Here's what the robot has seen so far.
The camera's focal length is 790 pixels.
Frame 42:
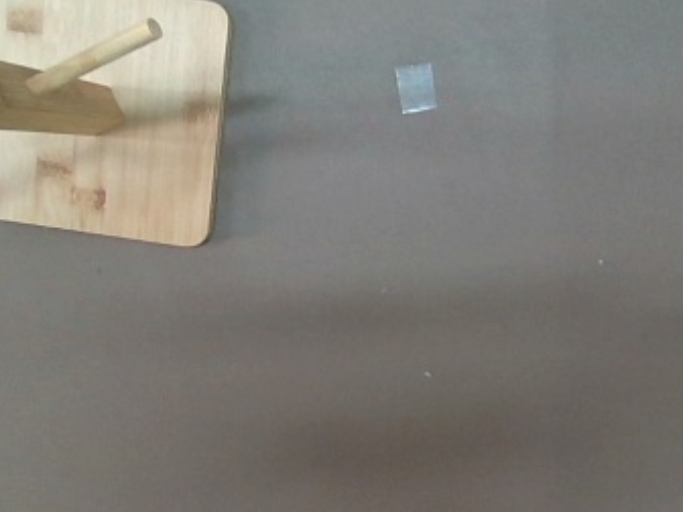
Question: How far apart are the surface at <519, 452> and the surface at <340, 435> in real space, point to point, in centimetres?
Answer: ~13.3 cm

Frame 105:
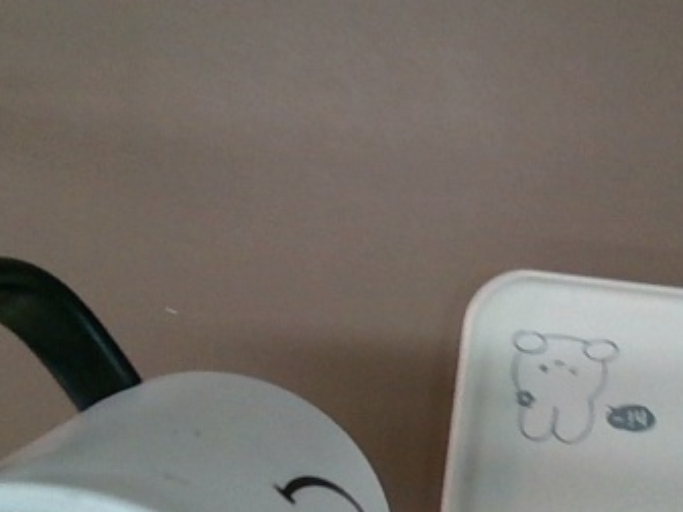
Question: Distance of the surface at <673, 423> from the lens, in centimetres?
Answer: ~43.2 cm

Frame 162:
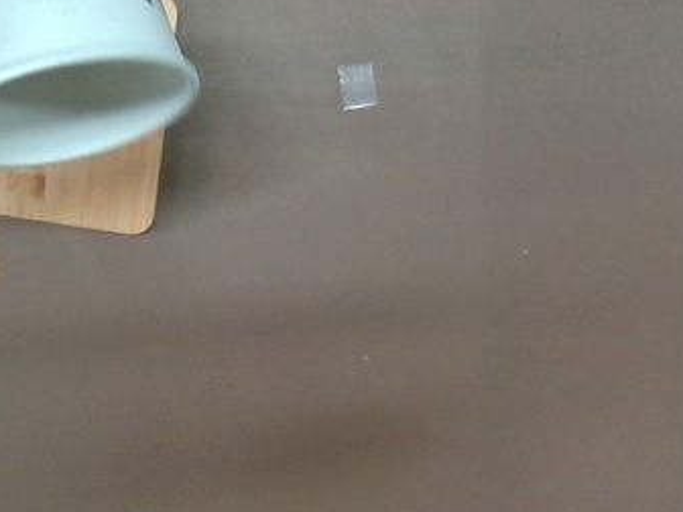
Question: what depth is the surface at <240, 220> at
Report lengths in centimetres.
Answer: ~57.5 cm

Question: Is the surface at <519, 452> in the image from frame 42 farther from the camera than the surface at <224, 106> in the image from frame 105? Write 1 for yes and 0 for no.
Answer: 1

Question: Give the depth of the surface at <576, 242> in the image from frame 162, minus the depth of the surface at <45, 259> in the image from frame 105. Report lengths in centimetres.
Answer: 13.7 cm

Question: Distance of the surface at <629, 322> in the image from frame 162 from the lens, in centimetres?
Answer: ~61.4 cm

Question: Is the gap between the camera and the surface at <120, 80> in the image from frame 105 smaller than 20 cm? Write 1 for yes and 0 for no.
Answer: 0

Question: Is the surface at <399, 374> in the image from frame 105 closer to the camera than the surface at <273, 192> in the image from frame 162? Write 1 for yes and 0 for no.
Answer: 1

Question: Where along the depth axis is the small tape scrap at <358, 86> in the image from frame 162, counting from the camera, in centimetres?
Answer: ~57.3 cm

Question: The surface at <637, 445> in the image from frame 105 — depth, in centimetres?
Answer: ~43.5 cm

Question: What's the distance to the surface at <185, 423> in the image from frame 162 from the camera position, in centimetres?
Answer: ~58.7 cm

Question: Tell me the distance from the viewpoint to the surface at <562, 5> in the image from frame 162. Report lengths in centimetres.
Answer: ~58.1 cm

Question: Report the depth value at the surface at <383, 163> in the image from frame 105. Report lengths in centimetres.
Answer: ~44.4 cm

